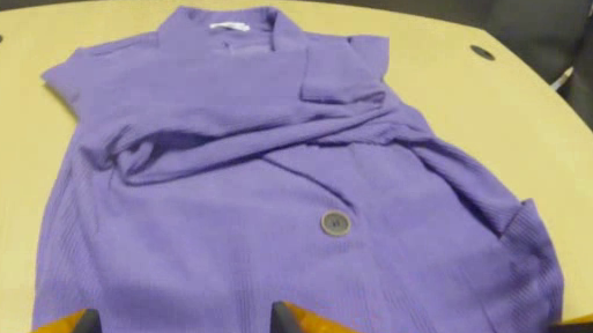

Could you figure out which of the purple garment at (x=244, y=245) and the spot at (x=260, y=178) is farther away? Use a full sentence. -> Checking the purple garment at (x=244, y=245) against the spot at (x=260, y=178), the farther from the camera turns out to be the spot at (x=260, y=178).
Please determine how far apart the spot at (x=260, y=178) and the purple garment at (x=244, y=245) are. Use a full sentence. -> Measured in 3D, the distance from the spot at (x=260, y=178) to the purple garment at (x=244, y=245) is 2.6 inches.
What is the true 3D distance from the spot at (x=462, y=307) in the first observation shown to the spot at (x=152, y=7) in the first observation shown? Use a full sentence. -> A string stretched from the spot at (x=462, y=307) in the first observation shown to the spot at (x=152, y=7) in the first observation shown would measure 24.9 inches.
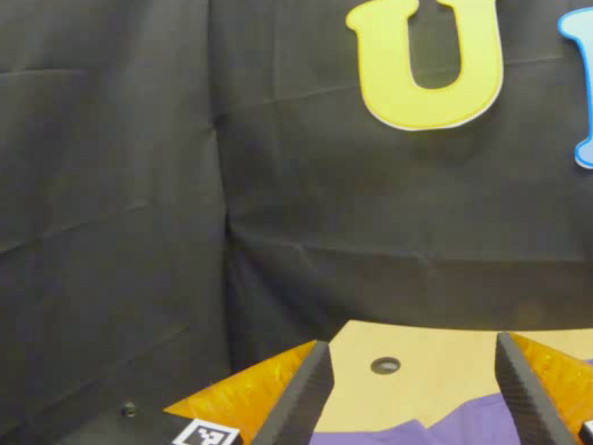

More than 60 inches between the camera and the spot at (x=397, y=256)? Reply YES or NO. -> NO.
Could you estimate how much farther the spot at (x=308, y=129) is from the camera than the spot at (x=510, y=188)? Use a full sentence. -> The spot at (x=308, y=129) sits deeper in the scene than the spot at (x=510, y=188), by 12.4 inches.
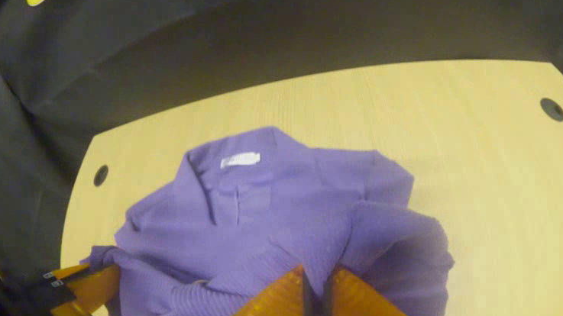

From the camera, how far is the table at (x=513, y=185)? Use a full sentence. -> The table at (x=513, y=185) lies at roughly 7.3 inches from the camera.
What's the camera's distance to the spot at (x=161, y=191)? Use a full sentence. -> Measured from the camera, the spot at (x=161, y=191) is 13.1 inches away.
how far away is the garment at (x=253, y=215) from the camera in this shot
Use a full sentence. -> The camera depth at the garment at (x=253, y=215) is 10.8 inches.
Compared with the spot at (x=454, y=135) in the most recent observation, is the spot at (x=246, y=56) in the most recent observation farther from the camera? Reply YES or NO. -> YES.
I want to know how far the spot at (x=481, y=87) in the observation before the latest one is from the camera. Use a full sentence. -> The range from the camera to the spot at (x=481, y=87) in the observation before the latest one is 24.7 inches.
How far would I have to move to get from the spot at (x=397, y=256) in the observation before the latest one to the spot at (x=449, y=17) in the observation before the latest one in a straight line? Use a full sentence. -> The spot at (x=397, y=256) in the observation before the latest one and the spot at (x=449, y=17) in the observation before the latest one are 25.7 inches apart.
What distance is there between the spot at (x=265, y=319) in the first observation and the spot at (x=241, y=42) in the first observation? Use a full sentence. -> Measured in 3D, the distance from the spot at (x=265, y=319) in the first observation to the spot at (x=241, y=42) in the first observation is 15.3 inches.
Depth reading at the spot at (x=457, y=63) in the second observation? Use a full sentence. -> The z-distance from the camera to the spot at (x=457, y=63) in the second observation is 26.1 inches.
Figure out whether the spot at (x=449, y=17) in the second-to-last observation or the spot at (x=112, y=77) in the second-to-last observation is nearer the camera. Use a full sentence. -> Of the spot at (x=112, y=77) in the second-to-last observation and the spot at (x=449, y=17) in the second-to-last observation, the one in front from the camera's view is the spot at (x=449, y=17) in the second-to-last observation.
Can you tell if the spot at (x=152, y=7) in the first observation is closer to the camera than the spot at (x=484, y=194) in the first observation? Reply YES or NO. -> NO.
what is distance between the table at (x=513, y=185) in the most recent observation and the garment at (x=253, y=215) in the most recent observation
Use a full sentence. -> The distance of the table at (x=513, y=185) in the most recent observation from the garment at (x=253, y=215) in the most recent observation is about 12.4 inches.
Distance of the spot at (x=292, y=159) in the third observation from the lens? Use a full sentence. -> The spot at (x=292, y=159) in the third observation appears at a camera distance of 11.1 inches.
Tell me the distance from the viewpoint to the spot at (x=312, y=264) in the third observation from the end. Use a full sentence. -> The distance from the camera to the spot at (x=312, y=264) in the third observation from the end is 9.4 inches.
